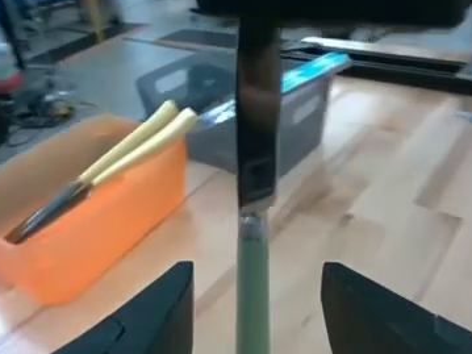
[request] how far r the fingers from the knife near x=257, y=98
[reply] 4.7 centimeters.
